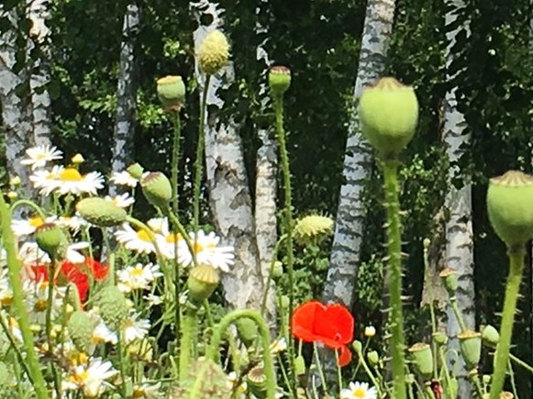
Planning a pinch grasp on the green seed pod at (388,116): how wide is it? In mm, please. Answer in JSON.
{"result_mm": 32}
